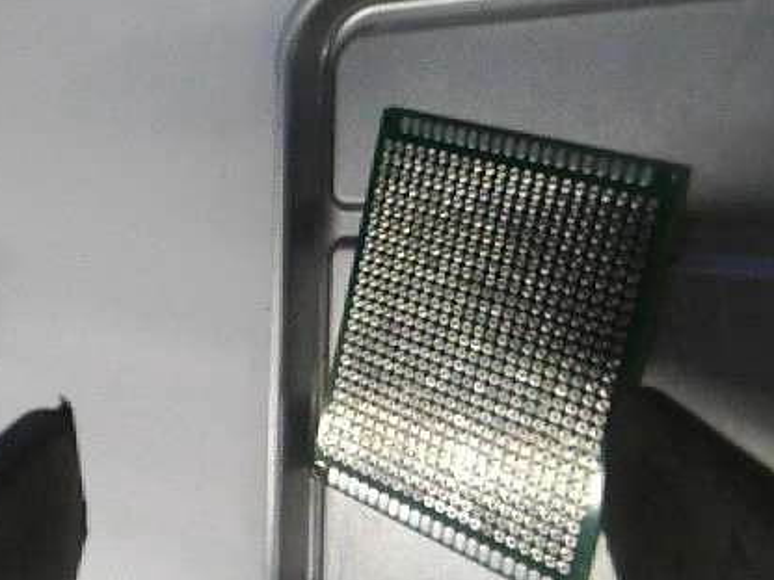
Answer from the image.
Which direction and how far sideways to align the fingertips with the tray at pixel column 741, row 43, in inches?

2.5 in to the right

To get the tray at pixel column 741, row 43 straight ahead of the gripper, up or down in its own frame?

up

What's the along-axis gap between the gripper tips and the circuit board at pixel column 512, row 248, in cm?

~5.8 cm

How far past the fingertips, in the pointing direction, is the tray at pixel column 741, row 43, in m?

~0.051 m

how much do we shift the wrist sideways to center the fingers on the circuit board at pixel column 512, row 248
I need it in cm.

3.1 cm to the right

